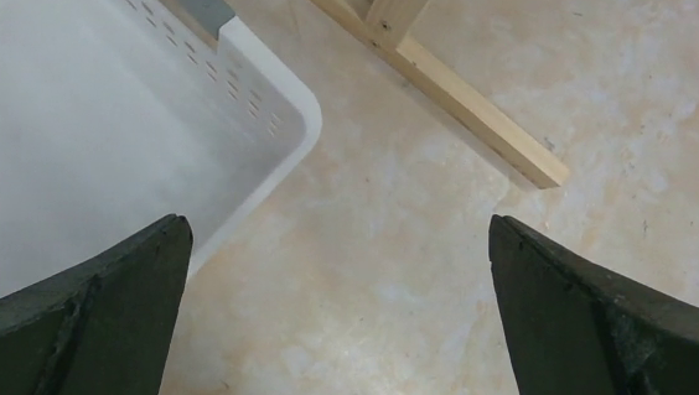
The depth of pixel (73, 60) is 29 centimetres.
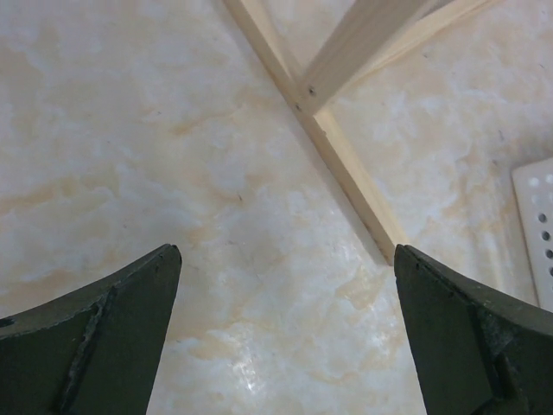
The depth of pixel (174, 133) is 25 centimetres.
